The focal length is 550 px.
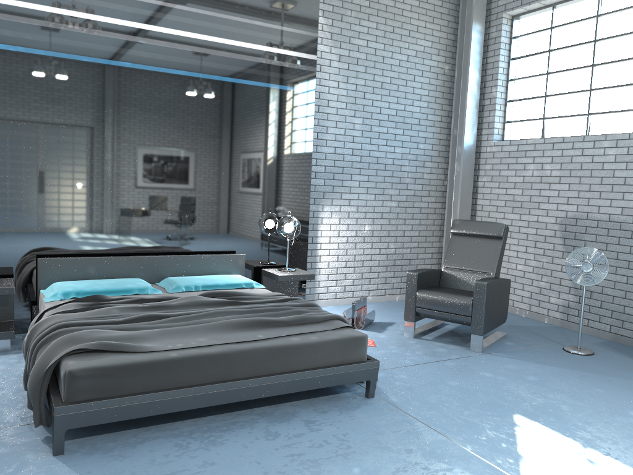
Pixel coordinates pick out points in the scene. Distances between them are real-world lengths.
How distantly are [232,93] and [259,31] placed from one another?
0.68 m

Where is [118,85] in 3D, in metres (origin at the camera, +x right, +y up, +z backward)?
(-1.74, 1.33, -4.80)

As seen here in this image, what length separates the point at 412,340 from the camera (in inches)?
198

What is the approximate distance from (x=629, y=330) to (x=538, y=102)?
106 inches

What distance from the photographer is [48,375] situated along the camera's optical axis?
284 centimetres

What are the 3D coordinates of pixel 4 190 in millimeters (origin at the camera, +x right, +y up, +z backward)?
(-2541, 380, -4458)

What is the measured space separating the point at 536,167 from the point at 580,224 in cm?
83

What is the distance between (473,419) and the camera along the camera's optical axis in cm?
334

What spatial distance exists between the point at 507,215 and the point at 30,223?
500 centimetres

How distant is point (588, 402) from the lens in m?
3.71

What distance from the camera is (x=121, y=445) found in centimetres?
280

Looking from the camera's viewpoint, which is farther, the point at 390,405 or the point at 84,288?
the point at 84,288

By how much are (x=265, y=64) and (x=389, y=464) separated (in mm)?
4040

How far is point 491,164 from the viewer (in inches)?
262

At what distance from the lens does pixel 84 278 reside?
15.4ft

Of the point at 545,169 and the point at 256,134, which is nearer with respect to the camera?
the point at 256,134

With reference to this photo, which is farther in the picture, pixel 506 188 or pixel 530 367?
pixel 506 188

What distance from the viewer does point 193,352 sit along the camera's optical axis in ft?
9.94

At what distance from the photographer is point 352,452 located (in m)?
2.85

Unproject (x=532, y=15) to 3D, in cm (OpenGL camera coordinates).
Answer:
(251, 258, -637)

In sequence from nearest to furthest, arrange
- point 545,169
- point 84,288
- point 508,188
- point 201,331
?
point 201,331
point 84,288
point 545,169
point 508,188

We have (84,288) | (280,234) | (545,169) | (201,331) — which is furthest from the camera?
(545,169)

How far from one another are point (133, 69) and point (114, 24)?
1.29 feet
